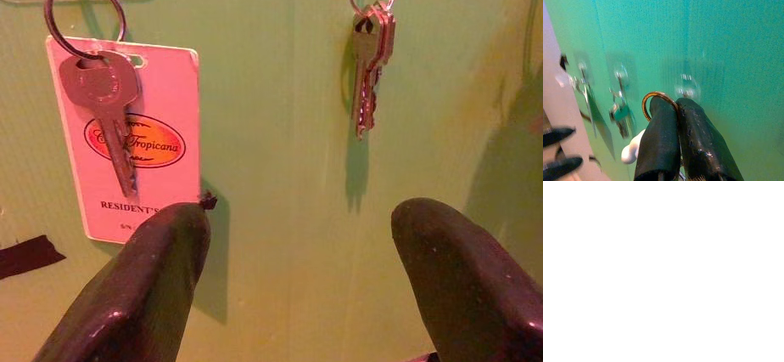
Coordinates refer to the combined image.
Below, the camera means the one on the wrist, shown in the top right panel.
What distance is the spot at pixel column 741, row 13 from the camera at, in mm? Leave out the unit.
82
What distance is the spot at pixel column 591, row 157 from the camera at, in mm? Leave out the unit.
422
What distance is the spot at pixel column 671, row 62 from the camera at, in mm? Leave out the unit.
125
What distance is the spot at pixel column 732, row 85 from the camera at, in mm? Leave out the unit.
98
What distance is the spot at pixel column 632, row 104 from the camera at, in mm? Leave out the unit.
185
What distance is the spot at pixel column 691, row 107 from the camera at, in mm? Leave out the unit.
81
